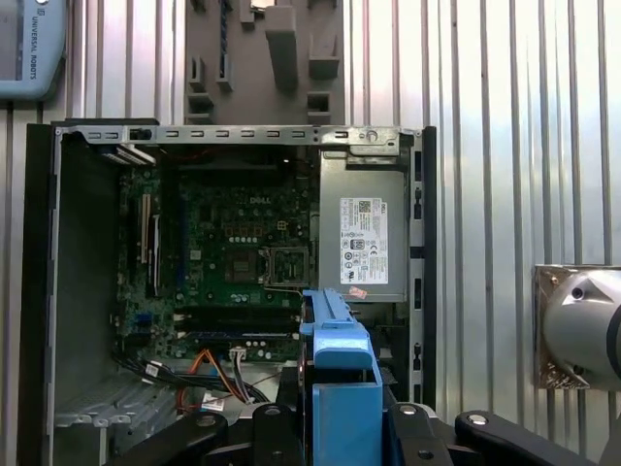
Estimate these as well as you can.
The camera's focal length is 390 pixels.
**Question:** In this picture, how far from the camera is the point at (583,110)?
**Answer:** 513 mm, roughly.

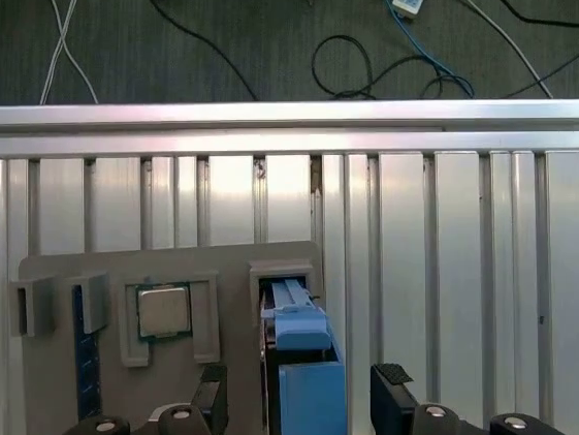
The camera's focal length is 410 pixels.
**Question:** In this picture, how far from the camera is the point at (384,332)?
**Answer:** 288 mm, roughly.

